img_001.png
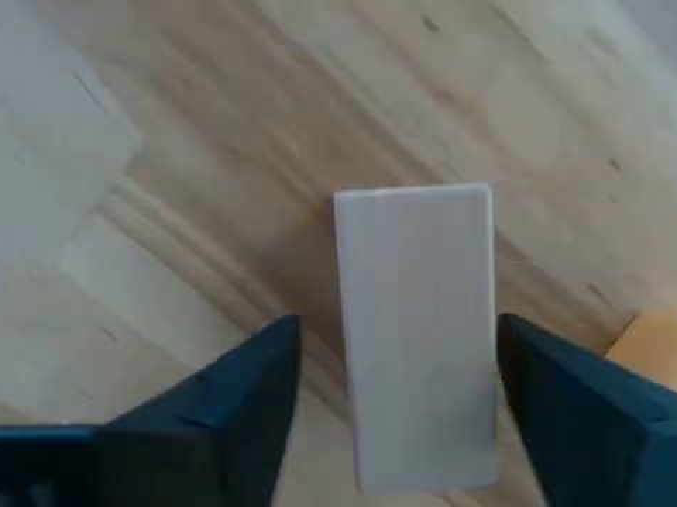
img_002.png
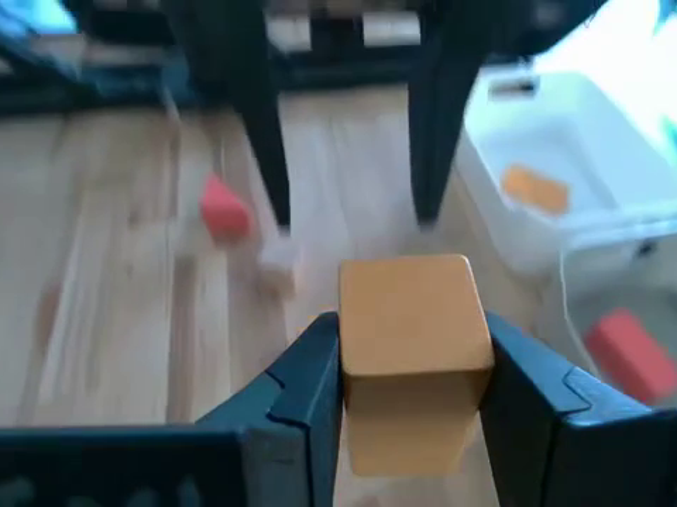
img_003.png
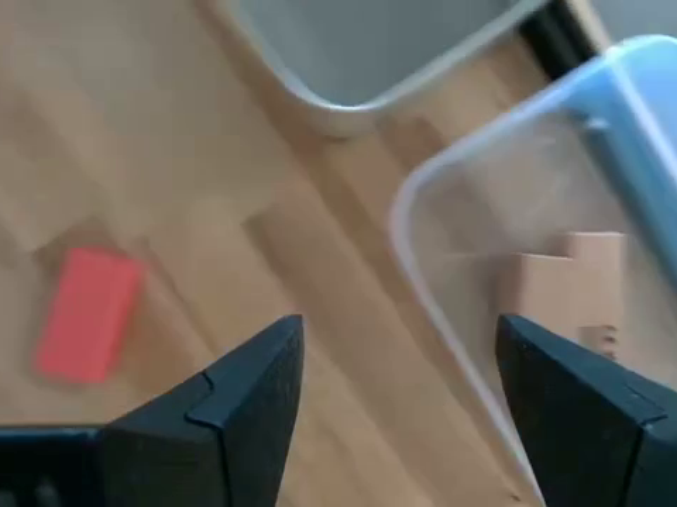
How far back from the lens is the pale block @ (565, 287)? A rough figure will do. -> 23 cm
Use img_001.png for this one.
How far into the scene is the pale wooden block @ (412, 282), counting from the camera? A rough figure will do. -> 9 cm
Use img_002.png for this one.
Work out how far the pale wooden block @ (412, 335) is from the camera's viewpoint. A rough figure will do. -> 9 cm
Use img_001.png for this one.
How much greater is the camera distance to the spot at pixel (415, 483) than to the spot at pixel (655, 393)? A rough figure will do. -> 3 cm
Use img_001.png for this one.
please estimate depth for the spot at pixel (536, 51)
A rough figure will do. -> 11 cm
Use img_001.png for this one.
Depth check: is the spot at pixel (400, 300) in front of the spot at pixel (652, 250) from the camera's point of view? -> Yes
